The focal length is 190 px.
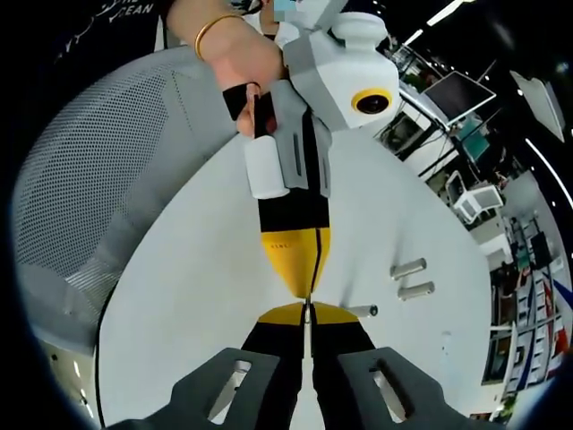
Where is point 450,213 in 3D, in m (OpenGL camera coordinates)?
(0.546, 0.016, -0.520)

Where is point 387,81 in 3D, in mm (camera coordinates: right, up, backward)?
(51, 78, -79)

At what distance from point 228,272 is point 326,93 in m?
0.192

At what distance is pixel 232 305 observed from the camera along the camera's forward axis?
0.180m

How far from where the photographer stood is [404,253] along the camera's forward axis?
31.9 centimetres

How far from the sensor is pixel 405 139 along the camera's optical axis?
1.895 metres

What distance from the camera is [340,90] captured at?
0.088 meters

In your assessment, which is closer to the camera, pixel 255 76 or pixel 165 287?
pixel 255 76

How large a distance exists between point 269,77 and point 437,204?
0.606m

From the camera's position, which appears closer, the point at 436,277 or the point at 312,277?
the point at 312,277

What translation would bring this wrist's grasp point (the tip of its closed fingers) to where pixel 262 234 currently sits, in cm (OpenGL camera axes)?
(-2.4, 5.3, 2.3)

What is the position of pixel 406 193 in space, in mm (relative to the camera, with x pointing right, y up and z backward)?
(272, 63, -419)

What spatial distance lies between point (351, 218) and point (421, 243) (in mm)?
205

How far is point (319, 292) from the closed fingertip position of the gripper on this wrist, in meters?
0.106

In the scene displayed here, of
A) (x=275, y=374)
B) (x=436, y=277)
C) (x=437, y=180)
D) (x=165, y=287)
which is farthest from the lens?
(x=437, y=180)

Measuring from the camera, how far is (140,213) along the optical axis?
20.4 centimetres

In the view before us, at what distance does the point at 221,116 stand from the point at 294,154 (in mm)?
240

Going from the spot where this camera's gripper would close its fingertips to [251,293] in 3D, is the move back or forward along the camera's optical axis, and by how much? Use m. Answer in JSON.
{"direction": "forward", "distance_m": 0.068}

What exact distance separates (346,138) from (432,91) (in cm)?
56.3

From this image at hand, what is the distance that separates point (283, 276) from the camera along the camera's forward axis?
0.347ft

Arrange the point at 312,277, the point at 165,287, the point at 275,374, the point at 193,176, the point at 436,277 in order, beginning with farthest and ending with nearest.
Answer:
the point at 436,277 → the point at 193,176 → the point at 165,287 → the point at 312,277 → the point at 275,374

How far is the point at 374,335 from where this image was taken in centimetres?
22.3

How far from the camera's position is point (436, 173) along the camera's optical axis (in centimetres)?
175.6

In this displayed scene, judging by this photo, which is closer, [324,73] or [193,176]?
[324,73]

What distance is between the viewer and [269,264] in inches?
8.54

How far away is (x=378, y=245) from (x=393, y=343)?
0.561 feet

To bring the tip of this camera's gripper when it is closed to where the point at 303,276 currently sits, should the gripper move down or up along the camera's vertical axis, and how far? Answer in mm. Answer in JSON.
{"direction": "up", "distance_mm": 29}
